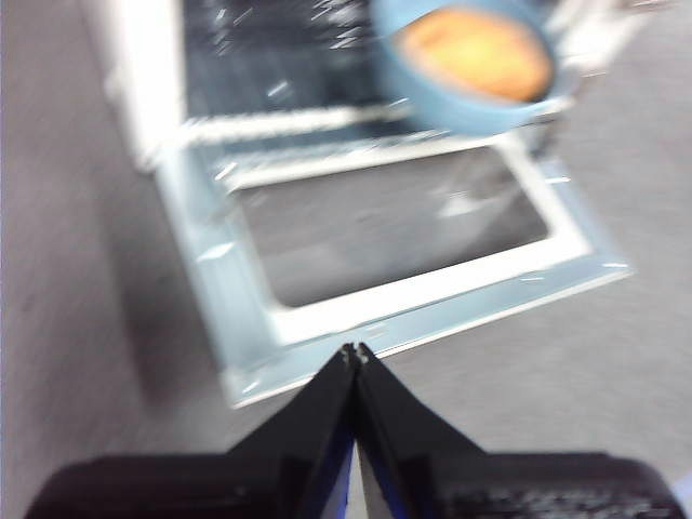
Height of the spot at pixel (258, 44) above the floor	2.0cm
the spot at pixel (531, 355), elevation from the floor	0.0cm
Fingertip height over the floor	17.7cm
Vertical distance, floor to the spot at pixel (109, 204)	0.0cm
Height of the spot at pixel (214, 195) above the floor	3.6cm
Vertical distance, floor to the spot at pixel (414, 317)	4.5cm
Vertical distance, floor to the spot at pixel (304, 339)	4.5cm
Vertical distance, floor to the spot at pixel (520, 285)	4.2cm
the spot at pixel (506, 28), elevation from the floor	11.2cm
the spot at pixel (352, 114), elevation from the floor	3.3cm
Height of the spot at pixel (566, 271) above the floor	4.2cm
